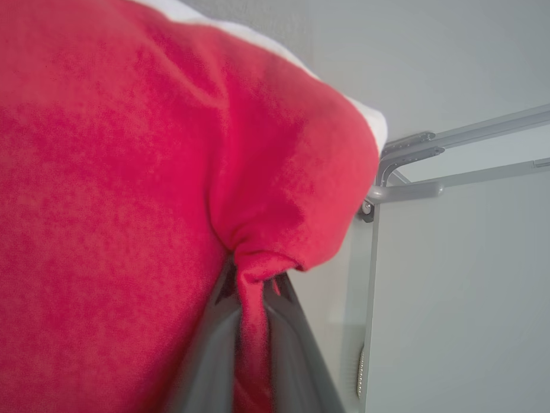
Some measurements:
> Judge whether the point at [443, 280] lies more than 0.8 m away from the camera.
nope
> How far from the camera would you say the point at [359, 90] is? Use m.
The depth is 0.702 m.
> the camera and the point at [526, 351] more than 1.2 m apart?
nope
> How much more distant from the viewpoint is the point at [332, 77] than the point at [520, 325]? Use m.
Estimated 0.142 m.
